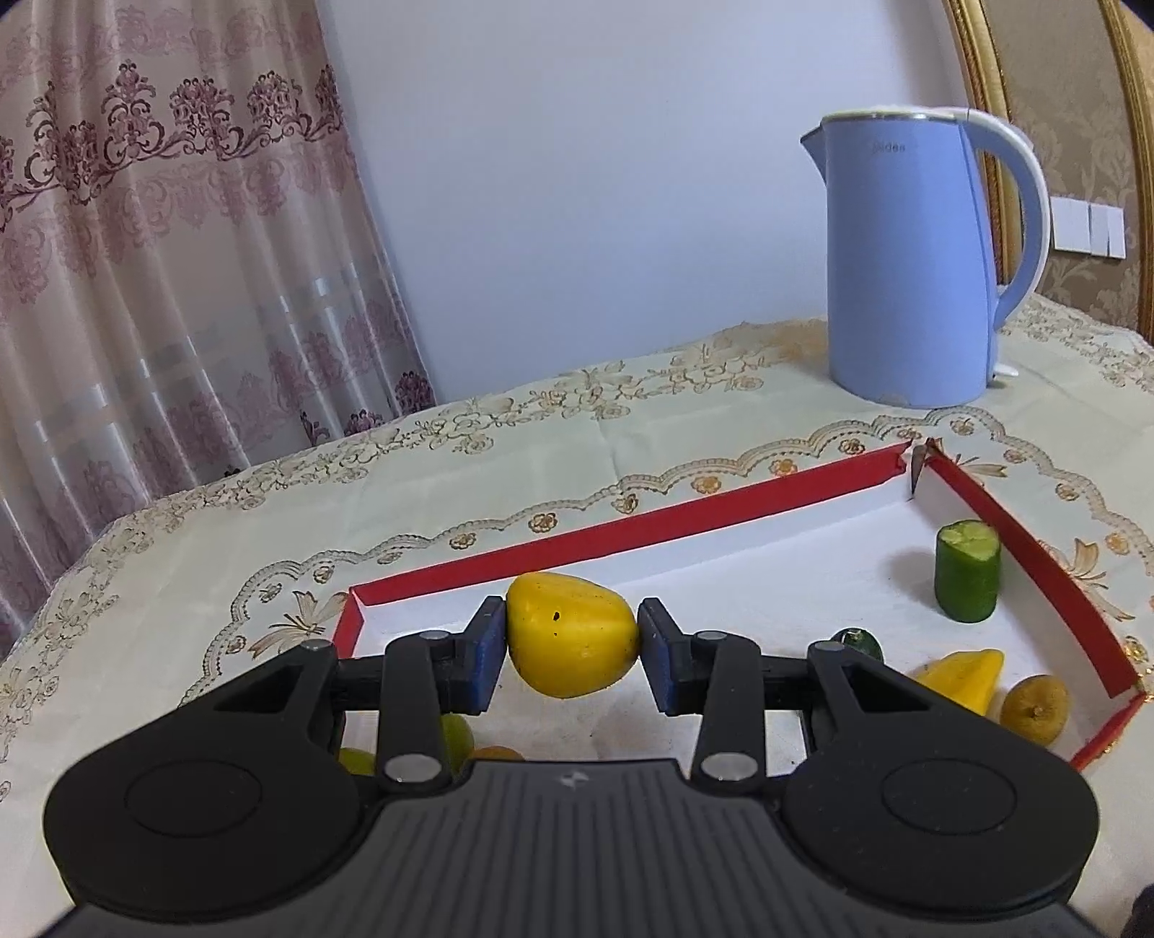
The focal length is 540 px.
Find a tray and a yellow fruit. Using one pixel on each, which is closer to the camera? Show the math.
Tray: at (787, 561), depth: about 25.2 cm
Yellow fruit: at (575, 639), depth: about 12.6 cm
Comparison: 12.6 < 25.2
Closer: yellow fruit
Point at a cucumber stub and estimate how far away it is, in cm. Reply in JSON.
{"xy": [967, 558], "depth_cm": 17.9}
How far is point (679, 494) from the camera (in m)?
0.33
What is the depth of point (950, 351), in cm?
33.1
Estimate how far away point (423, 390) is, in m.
1.32
